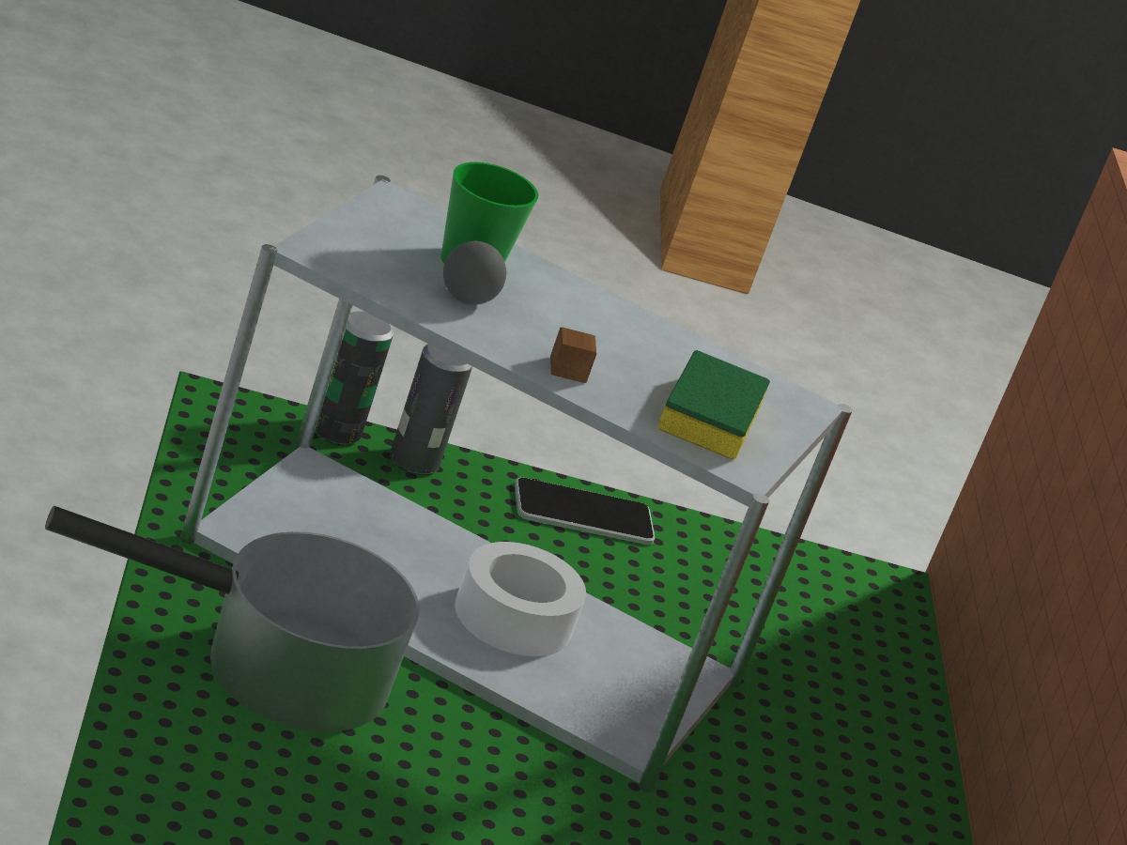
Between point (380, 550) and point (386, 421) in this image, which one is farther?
point (386, 421)

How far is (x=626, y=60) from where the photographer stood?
561.2cm

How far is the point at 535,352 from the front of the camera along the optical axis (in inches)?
99.73

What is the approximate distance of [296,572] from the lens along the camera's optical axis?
2618 mm

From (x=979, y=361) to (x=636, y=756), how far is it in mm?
2824

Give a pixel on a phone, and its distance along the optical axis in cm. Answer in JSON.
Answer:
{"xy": [583, 511], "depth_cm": 294.5}

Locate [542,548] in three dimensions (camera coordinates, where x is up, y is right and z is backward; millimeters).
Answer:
(-127, -21, -2877)

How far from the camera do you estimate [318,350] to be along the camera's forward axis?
4616mm

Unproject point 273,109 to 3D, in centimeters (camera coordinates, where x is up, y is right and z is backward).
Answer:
(58.1, -53.7, -531.9)

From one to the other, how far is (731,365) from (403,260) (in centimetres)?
31.4

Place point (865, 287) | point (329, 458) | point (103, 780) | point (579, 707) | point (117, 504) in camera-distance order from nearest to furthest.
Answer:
point (103, 780), point (579, 707), point (329, 458), point (117, 504), point (865, 287)

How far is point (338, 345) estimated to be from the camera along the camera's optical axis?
2819 millimetres

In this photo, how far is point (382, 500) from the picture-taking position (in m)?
2.84

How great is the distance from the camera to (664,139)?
5676 millimetres

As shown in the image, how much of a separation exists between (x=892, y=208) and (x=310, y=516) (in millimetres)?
3066

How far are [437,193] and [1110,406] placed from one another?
2.74 meters

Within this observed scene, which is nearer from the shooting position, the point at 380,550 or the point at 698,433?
the point at 698,433

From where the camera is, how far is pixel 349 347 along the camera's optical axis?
286.9 centimetres
